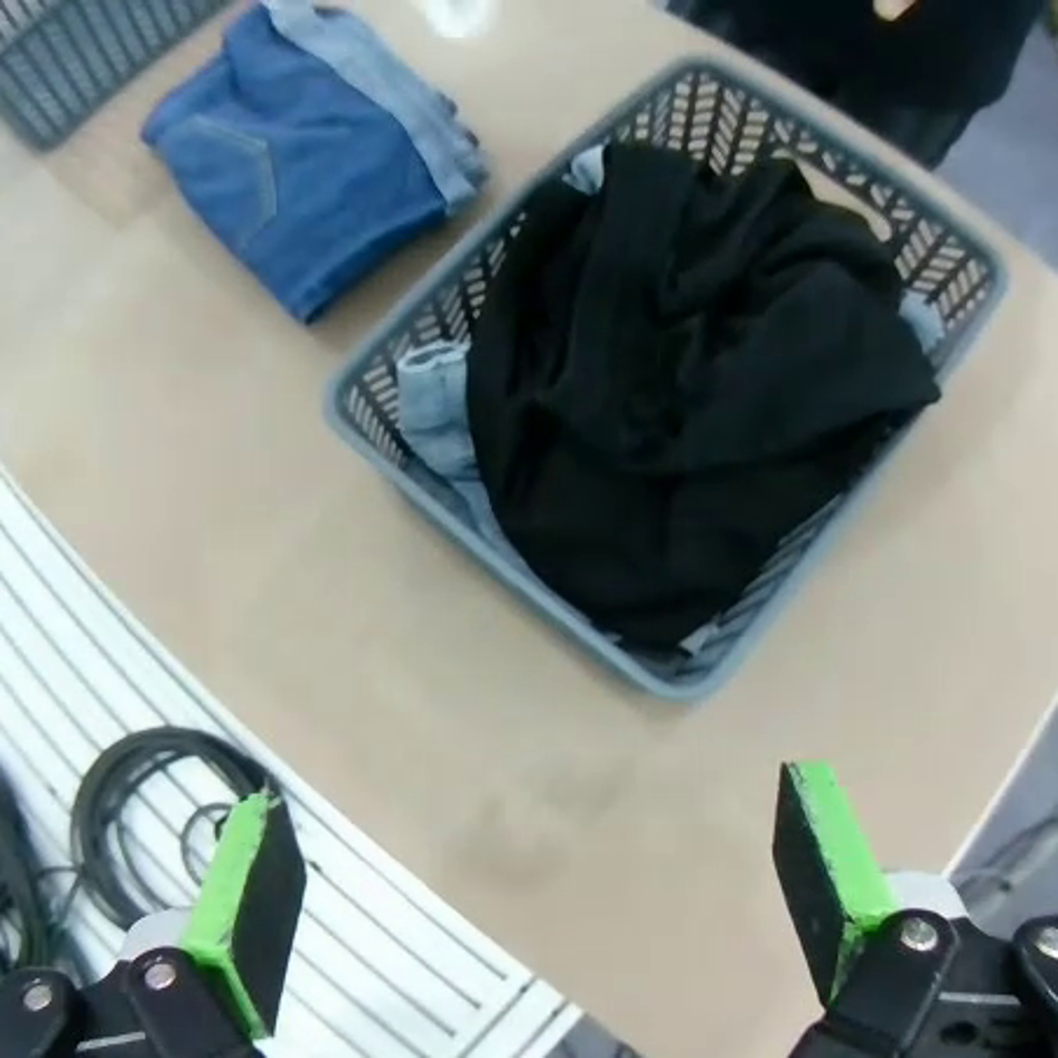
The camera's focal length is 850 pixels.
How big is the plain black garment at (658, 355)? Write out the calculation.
Physical size ≈ 19.8 cm
Edges: (525, 222), (815, 512)
Size in pixels = √((815 − 525)² + (512 − 222)²) = 410 px
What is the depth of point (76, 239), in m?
0.529
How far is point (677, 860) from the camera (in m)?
0.453
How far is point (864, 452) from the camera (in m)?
0.375
